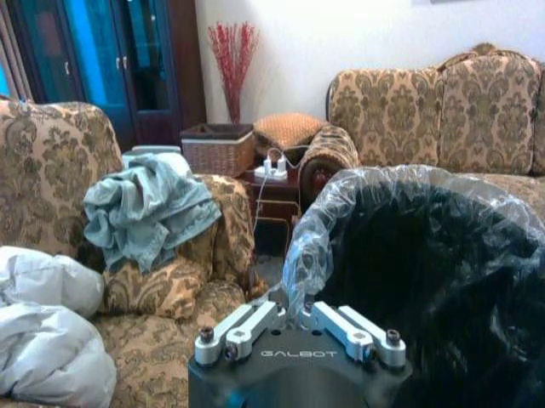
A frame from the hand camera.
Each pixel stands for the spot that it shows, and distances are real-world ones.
how far apart the point at (33, 254) and the point at (89, 382)
Reply in plain English. Answer: 31 cm
What's the distance to the point at (106, 91) from the camera position? Reply in plain English. Answer: Close to 231 cm.
What's the camera depth reading for the point at (415, 269)? Reply in plain English. Answer: Estimated at 27 cm.
What's the distance to the point at (433, 217) from the camera position? Reply in plain English. Answer: Estimated at 26 cm.
Work out how far the point at (120, 167) is from the camera's viewpoint. Reply in plain English. Answer: Around 127 cm.
What distance is the point at (75, 57) from the camera at? Reply in plain English. Answer: I'd estimate 231 cm.
